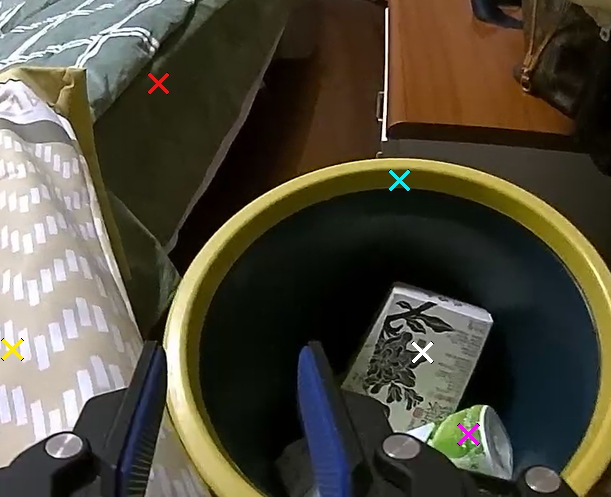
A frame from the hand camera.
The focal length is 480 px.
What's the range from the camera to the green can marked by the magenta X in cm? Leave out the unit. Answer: 25.6
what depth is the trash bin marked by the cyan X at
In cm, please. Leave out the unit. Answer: 29.4
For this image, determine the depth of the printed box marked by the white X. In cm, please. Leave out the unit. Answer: 30.8
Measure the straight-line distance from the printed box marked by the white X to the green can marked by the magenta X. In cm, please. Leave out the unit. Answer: 6.9
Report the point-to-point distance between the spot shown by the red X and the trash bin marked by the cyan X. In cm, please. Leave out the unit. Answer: 72.7
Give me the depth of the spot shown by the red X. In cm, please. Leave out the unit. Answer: 86.9
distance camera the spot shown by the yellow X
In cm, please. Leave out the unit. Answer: 16.6
